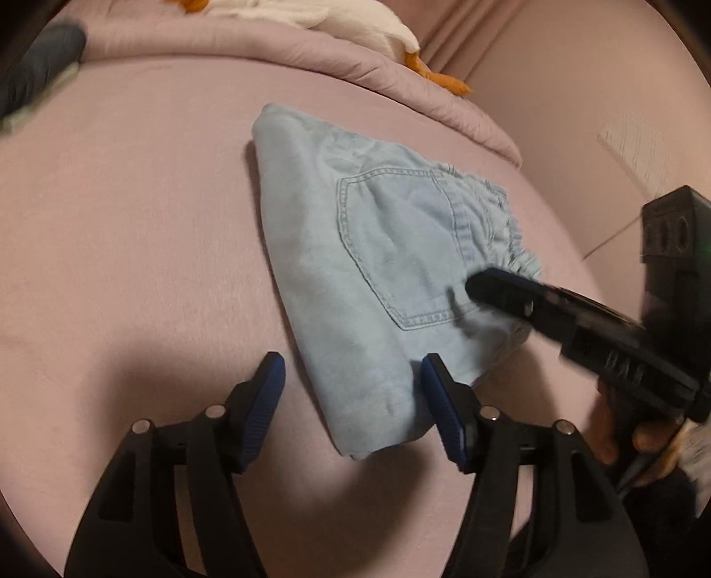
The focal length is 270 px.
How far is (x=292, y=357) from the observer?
0.09 metres

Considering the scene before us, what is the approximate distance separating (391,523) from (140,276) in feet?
0.38

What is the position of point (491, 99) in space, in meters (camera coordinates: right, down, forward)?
(0.732, -1.040, 1.076)

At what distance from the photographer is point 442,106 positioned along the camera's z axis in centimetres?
48.2

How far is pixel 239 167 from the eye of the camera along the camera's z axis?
0.12 meters

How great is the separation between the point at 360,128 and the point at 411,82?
0.35 metres

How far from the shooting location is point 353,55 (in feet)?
1.16

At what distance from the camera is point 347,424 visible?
0.245 feet

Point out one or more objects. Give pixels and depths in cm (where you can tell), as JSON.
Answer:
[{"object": "bed", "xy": [133, 248], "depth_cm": 7.3}, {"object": "folded pants", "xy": [355, 276]}]

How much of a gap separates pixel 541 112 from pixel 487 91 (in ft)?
1.17

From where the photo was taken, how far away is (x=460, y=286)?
0.13 m

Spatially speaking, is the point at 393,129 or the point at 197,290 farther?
the point at 393,129

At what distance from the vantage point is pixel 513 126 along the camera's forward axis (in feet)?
3.38

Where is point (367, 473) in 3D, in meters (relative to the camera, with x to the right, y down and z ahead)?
(0.003, 0.057, 0.072)

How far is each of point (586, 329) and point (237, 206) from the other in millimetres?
152

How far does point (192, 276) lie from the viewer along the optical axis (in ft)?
0.26

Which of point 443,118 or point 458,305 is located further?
point 443,118

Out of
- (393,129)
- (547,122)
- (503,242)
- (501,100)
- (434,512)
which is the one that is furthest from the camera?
(501,100)
